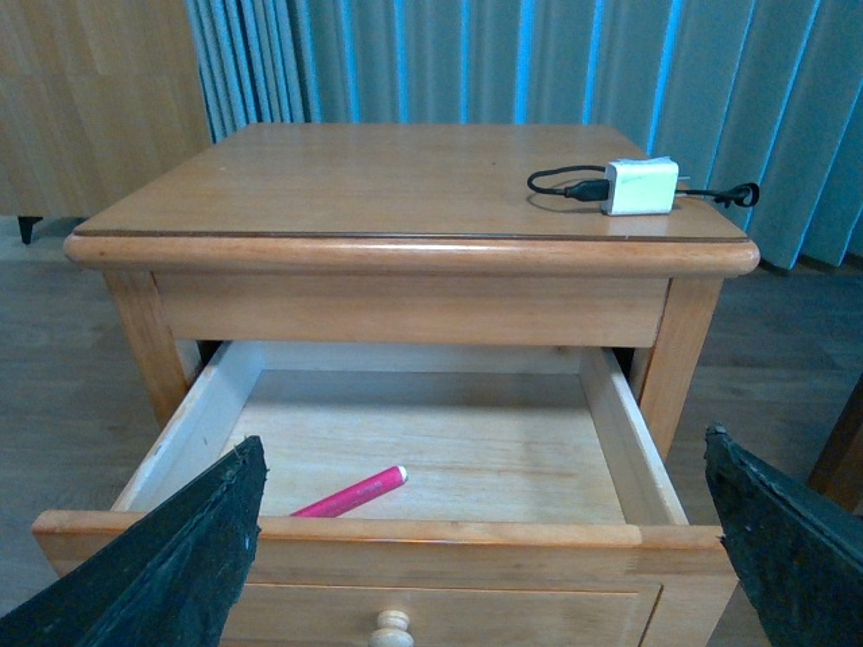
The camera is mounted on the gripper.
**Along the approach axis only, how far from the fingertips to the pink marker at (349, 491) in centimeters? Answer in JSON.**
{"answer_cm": 22.2}

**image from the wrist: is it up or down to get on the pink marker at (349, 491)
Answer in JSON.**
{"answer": "down"}

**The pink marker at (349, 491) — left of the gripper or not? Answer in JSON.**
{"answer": true}

